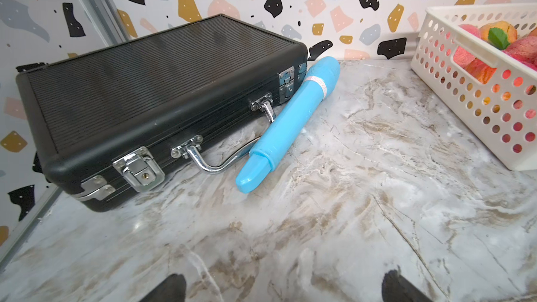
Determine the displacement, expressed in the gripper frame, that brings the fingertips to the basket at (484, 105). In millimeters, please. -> right 236; up 43; forward 181
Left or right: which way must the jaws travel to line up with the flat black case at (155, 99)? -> left
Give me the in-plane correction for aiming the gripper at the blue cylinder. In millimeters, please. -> right 6; up 29
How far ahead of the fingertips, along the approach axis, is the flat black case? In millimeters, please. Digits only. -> 140
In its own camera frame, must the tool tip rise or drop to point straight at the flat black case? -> up
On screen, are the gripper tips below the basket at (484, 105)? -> yes
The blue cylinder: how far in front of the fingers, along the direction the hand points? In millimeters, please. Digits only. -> 162
